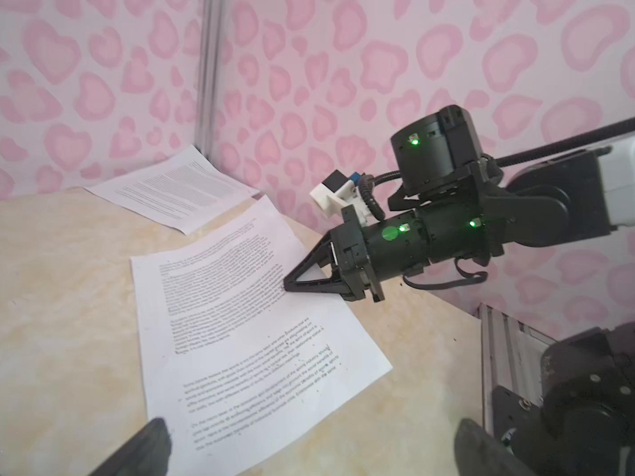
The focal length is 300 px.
the sheet located at (259, 357) sideways distance from gripper (centimetres; positive means right) = -5.3
end effector approach distance the sheet located at (259, 357) (centimetres) = 19.9
